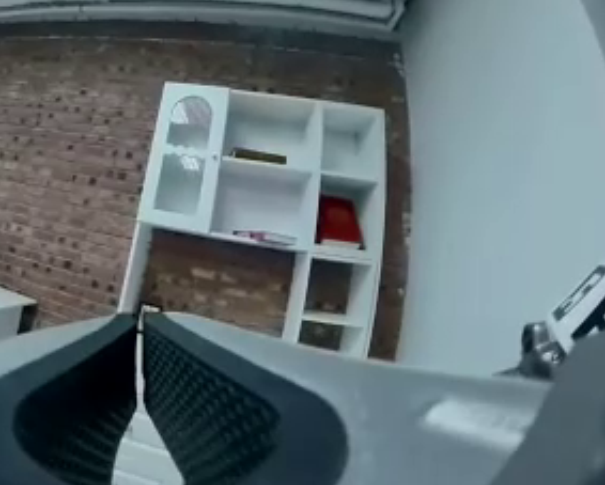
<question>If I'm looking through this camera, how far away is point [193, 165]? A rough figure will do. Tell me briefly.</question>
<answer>Looks like 1.3 m.</answer>
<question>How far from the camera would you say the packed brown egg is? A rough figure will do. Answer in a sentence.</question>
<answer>I can't tell, because I don't see any packed brown egg.</answer>
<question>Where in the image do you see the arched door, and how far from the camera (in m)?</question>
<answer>[193, 148], 1.3 m</answer>
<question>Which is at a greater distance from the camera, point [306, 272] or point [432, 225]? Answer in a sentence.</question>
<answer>Point [432, 225] lies farther out.</answer>
